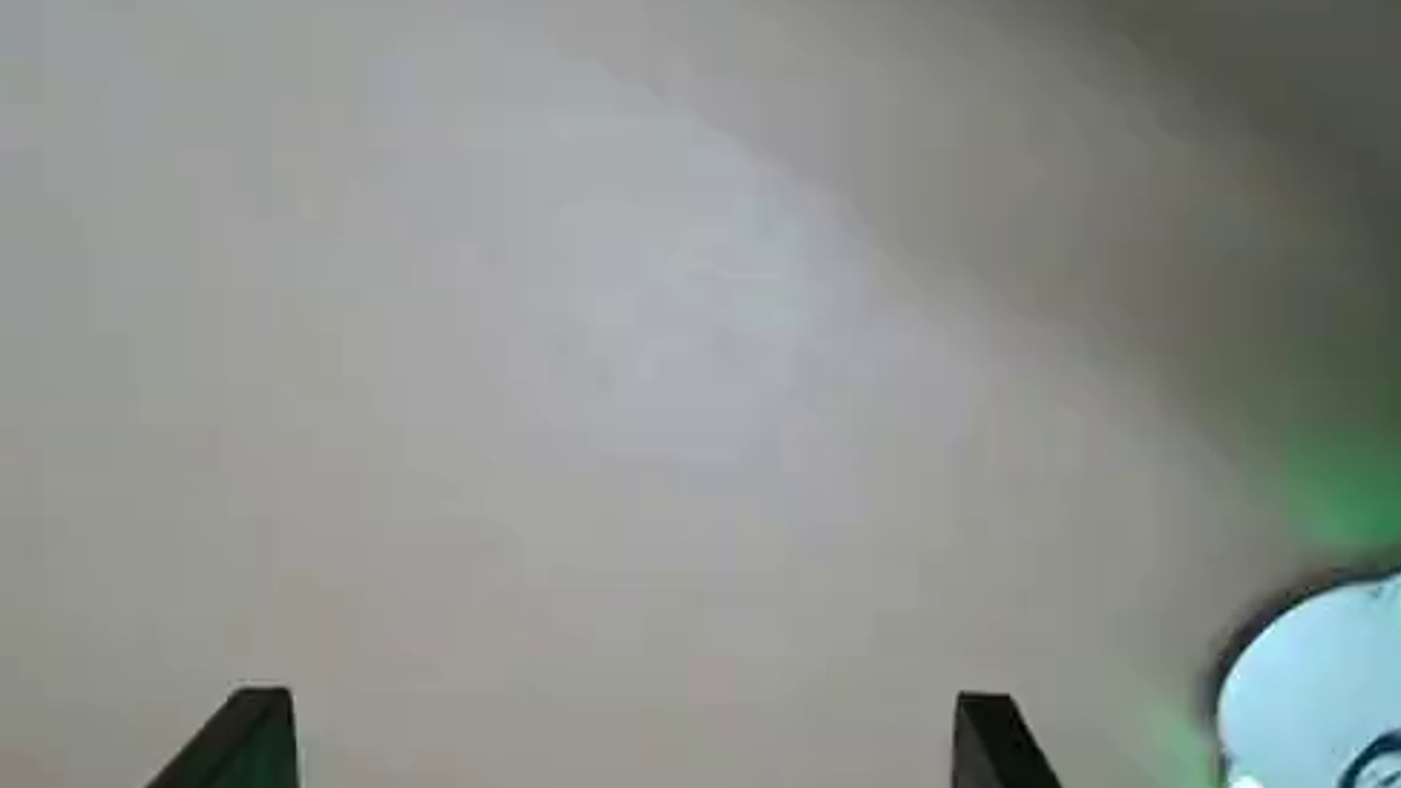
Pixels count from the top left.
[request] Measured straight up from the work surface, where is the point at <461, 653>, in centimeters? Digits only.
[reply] 0.0
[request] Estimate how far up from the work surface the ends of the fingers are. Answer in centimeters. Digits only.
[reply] 36.5
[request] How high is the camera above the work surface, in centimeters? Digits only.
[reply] 48.9
